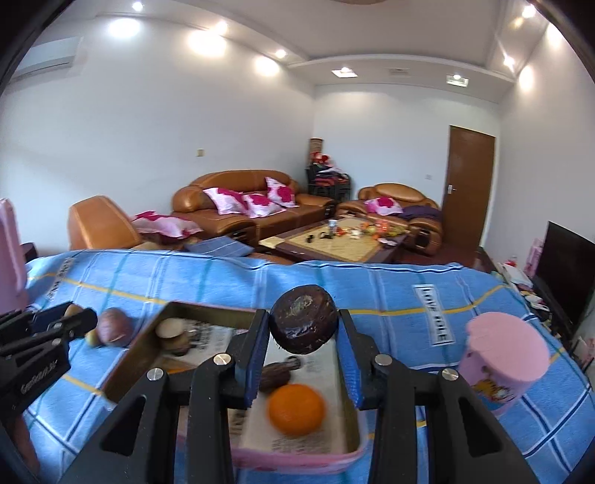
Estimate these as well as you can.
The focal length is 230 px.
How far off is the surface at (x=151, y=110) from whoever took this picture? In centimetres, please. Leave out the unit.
162
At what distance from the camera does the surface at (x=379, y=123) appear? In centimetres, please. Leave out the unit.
346
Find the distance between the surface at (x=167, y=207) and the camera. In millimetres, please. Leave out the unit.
2189
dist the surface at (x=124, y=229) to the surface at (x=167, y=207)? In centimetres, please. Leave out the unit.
153
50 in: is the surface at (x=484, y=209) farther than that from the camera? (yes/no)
Yes
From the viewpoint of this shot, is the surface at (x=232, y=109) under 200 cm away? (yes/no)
No
